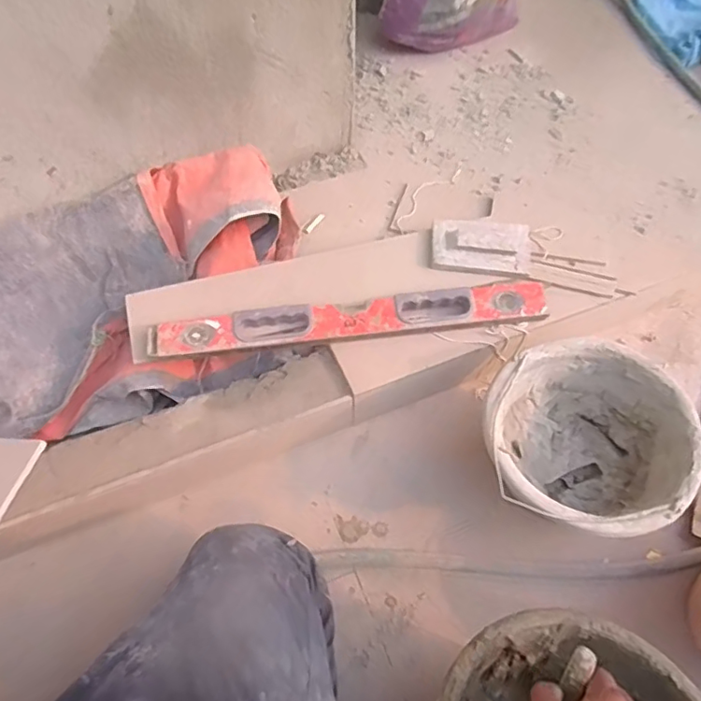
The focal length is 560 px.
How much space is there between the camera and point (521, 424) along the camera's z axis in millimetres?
768

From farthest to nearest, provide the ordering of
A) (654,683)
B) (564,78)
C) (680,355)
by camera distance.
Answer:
1. (564,78)
2. (680,355)
3. (654,683)

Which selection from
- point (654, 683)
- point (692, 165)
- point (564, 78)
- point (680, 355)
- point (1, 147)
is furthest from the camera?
point (564, 78)

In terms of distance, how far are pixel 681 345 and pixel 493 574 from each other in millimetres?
492

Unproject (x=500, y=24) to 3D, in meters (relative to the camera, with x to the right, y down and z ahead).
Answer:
(0.317, -0.688, 1.182)

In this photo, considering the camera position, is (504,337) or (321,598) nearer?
(321,598)

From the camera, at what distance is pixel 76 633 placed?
734 mm

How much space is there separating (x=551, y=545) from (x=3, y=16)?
37.76 inches

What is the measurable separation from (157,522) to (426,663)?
0.405 m

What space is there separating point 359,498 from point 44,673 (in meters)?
0.455

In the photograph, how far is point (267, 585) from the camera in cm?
56.4

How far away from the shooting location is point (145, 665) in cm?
49.0

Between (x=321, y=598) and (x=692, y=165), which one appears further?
(x=692, y=165)

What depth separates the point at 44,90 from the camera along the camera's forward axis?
76.8 centimetres

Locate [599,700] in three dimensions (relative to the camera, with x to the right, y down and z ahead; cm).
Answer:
(19.4, 27.3, 43.7)

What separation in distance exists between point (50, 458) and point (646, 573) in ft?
2.629

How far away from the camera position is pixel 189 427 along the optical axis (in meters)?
0.796

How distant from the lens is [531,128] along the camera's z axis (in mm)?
1052

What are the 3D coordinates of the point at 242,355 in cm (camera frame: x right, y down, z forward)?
(-16.0, 0.8, 82.9)

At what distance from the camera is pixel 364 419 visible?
0.848 meters

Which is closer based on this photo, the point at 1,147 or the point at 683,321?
the point at 1,147

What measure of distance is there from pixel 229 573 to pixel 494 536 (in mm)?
364

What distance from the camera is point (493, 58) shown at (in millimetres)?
1165
